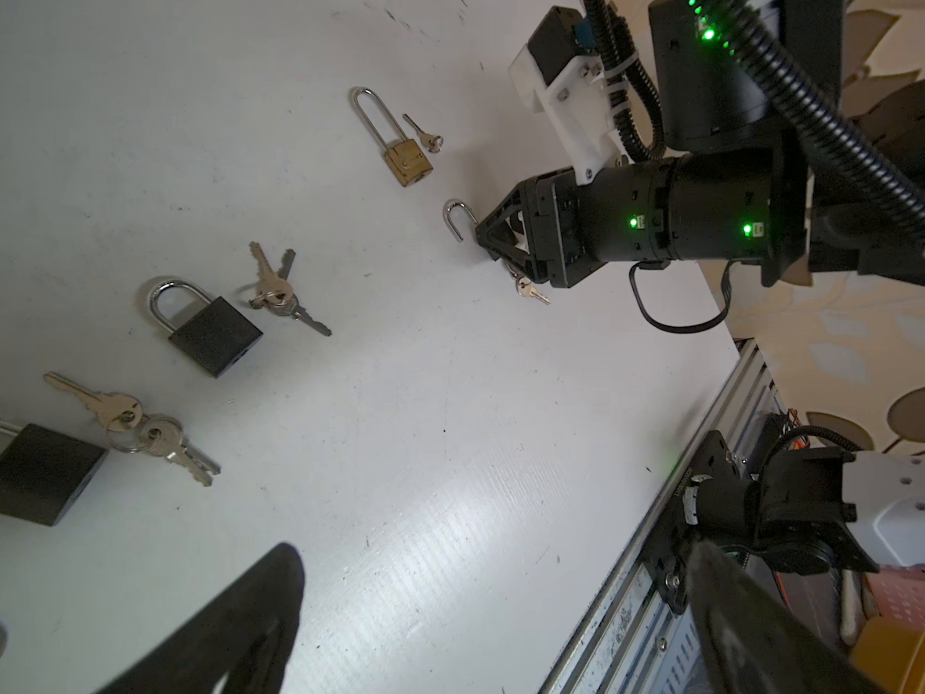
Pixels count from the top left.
Which side, left or right, should the arm veer to avoid clipping the padlock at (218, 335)? Answer: right
To slide the small key at (431, 141) away from the padlock, which way should I push it, left or right, from the camera's view? Answer: right
Which of the padlock or the small key at (431, 141) could the wrist camera touch with a longer straight move? Answer: the small key
Imagine walking toward the camera from a point far beyond both objects along its line of sight. Which would you reach first, the padlock or the small key at (431, 141)? Answer: the small key
If this image were a map with north pointing up, which of the small key at (431, 141) or the padlock would lie further north? Answer: the small key
